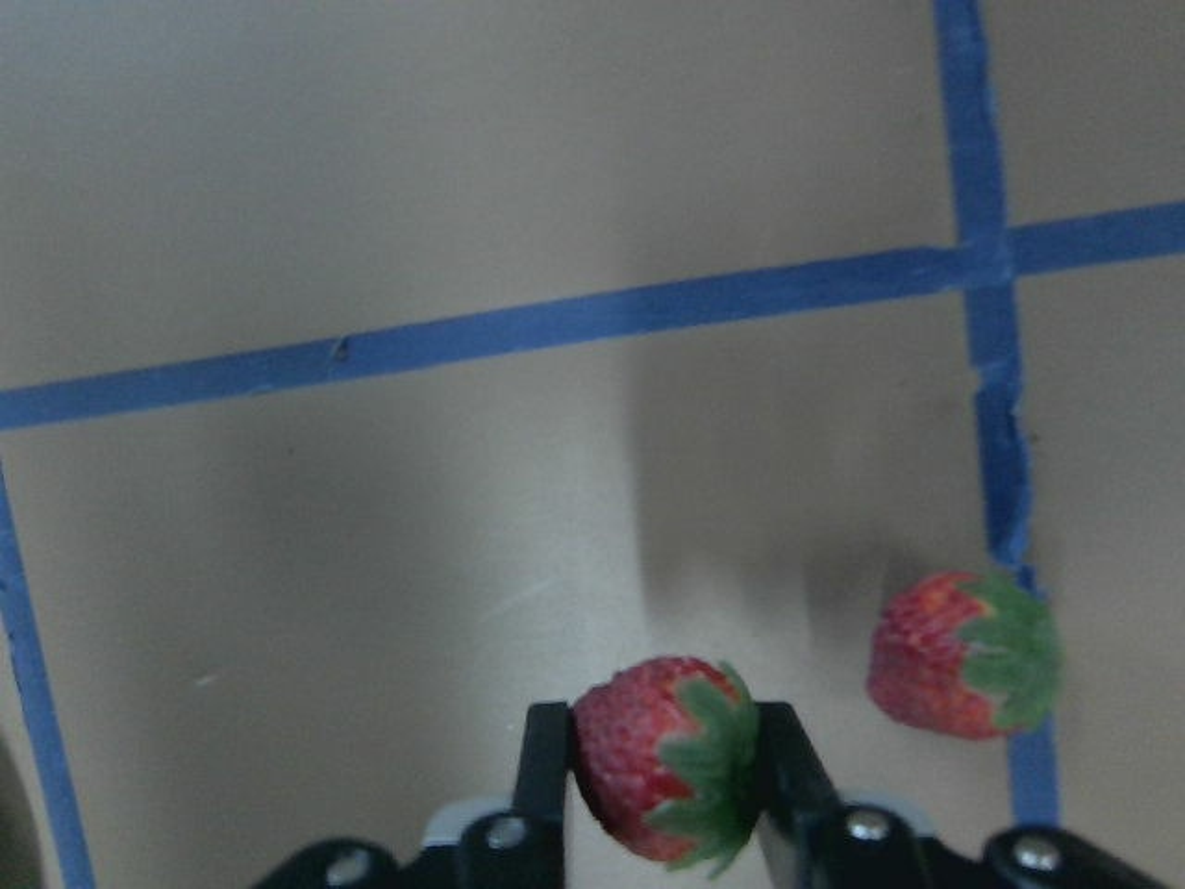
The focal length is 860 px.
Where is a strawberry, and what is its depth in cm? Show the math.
Position in the image: (965, 665)
Opposite edges: (960, 735), (968, 575)
Size in pixels = √((968 - 960)² + (735 - 575)²) = 160 px
True size ≈ 2.9 cm
Distance from the camera = focal length × true size / size in pixels = 860 × 2.9 / 160 = 15.6 cm
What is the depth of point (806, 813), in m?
0.119
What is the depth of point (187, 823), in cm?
21.5
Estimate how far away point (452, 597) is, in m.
0.196
